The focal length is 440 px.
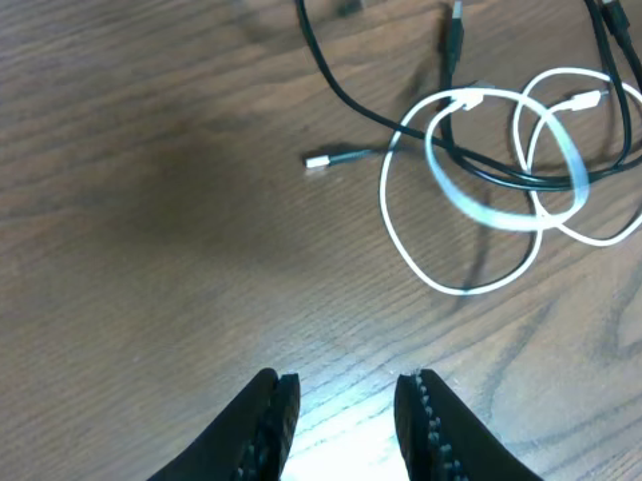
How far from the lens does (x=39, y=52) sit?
0.813 ft

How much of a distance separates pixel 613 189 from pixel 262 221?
0.225m

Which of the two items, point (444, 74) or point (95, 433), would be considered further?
point (444, 74)

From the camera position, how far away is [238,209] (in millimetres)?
246

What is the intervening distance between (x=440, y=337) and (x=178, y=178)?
6.79 inches

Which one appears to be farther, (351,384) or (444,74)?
(444,74)

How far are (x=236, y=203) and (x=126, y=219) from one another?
5.8cm

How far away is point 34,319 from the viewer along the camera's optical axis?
8.97 inches

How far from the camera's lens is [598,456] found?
24.4cm

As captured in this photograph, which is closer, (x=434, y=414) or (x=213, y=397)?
(x=434, y=414)

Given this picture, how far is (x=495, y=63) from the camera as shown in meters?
0.275

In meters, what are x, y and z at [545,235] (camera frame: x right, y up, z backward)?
(0.139, 0.003, -0.261)

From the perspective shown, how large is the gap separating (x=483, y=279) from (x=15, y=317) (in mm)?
253

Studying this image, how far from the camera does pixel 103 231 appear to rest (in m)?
0.237

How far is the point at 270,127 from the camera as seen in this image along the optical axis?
0.254 m

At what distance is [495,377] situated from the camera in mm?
246

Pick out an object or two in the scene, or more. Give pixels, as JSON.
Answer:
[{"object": "white cable", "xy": [486, 211]}]

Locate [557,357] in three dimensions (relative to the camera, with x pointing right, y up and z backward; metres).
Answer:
(0.142, -0.070, -0.251)
